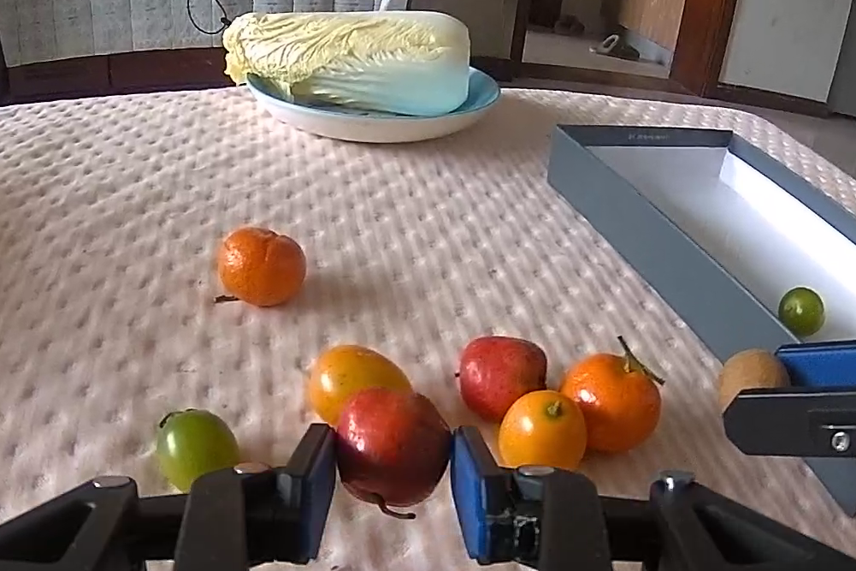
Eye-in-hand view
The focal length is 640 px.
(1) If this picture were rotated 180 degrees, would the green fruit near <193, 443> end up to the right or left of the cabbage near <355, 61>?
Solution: right
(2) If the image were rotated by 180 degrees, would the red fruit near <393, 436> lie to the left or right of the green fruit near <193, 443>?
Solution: left
